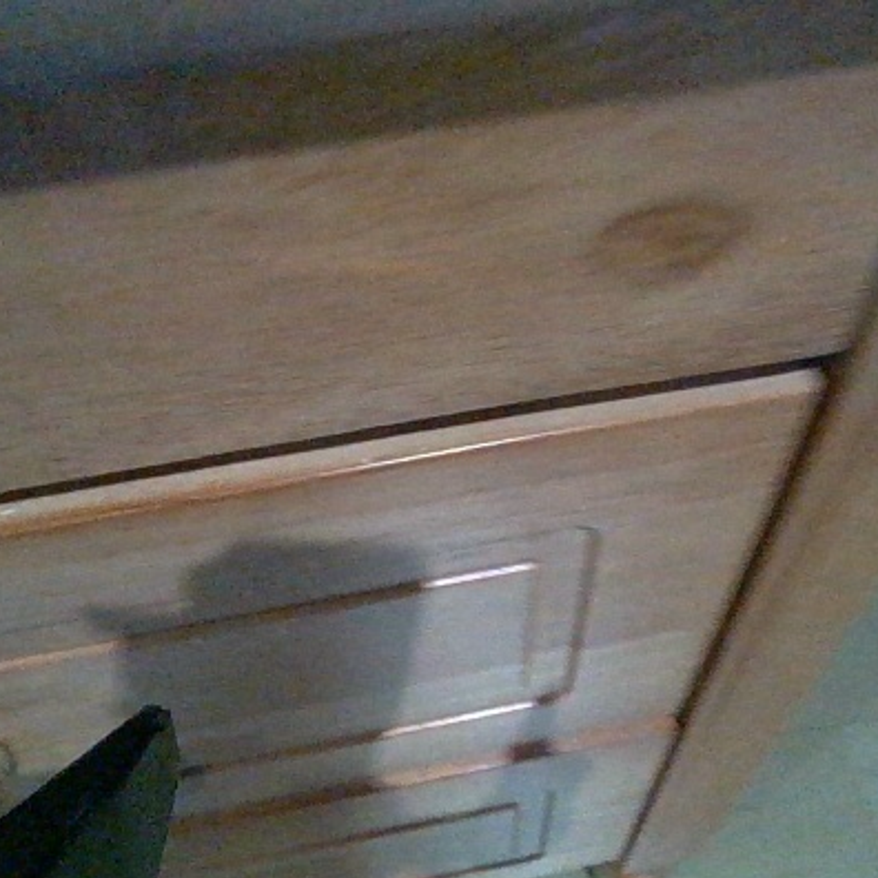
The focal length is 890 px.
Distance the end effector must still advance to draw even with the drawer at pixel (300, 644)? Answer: Still 8.4 cm.
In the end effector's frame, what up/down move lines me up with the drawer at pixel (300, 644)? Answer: Go 4.9 cm down.
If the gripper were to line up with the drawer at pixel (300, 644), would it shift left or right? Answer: From what I can see, left.
